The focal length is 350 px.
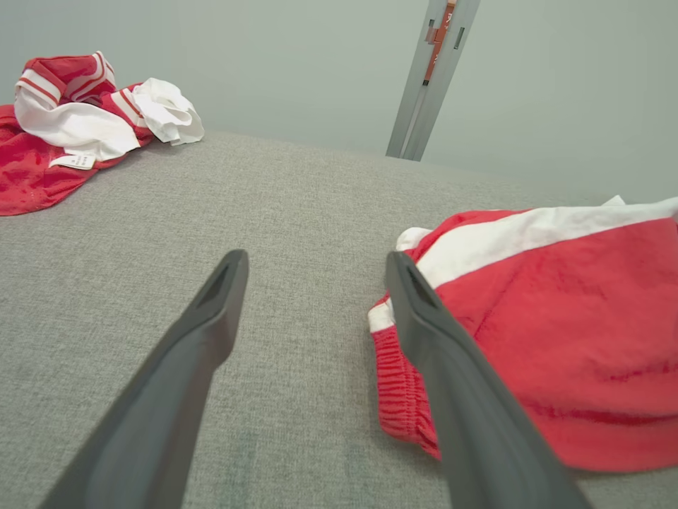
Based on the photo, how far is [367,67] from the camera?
0.64 meters

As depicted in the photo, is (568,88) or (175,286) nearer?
(175,286)

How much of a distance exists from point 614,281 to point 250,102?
0.66m

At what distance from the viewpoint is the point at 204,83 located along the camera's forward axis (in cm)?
64.1

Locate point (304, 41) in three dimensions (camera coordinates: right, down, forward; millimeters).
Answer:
(-61, -389, 606)

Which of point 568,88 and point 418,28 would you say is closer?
point 418,28

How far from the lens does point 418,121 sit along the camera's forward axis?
2.322ft

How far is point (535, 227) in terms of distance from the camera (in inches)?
8.57

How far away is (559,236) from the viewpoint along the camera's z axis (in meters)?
0.22

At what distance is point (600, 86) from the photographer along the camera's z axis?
0.67 meters

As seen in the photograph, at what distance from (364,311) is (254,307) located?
69 mm

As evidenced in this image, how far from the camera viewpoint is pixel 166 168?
0.31 metres

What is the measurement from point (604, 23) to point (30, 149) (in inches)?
34.16

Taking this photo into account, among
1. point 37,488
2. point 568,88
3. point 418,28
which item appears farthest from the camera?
point 568,88

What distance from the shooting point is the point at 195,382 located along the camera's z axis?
0.07 m

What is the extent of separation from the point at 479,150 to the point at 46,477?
0.81 m

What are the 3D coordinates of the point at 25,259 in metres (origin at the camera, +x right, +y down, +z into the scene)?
(-0.201, 0.003, 0.199)
